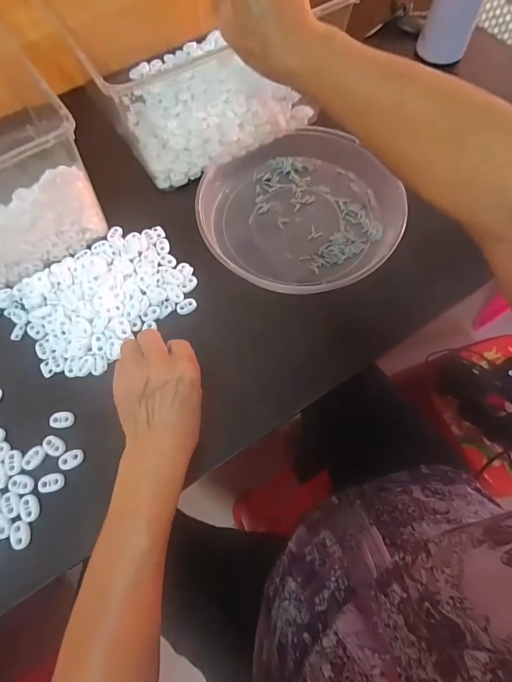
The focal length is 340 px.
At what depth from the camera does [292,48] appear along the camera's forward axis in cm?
24.7

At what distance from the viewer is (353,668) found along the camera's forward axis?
0.238 metres

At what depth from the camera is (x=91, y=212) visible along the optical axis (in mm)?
378

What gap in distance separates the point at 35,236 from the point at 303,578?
444 millimetres

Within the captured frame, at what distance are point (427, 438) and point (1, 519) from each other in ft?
2.120

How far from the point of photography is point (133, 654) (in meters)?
0.229

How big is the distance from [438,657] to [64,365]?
1.242 ft

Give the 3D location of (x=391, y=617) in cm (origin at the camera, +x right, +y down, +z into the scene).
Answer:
(9.4, 19.3, 23.8)

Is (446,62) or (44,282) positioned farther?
(446,62)

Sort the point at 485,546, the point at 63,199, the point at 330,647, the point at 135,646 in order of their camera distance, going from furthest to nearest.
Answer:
1. the point at 63,199
2. the point at 330,647
3. the point at 135,646
4. the point at 485,546

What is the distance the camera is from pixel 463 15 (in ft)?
1.571

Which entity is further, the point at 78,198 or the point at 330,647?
the point at 78,198

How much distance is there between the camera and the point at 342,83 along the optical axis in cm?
23.8

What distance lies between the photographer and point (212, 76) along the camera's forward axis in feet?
1.626

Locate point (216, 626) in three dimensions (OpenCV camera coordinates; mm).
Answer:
(-57, 411, 491)

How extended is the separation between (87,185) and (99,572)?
0.351 m

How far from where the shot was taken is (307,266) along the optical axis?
15.62 inches

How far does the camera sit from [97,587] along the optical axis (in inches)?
9.57

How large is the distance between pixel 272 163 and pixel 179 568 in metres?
0.603

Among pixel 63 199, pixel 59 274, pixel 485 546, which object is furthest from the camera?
pixel 59 274

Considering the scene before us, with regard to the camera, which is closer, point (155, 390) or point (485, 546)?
point (485, 546)

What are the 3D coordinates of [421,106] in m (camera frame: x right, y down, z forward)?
(0.106, -0.150, 0.219)

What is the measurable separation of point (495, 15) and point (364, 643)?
0.962 meters
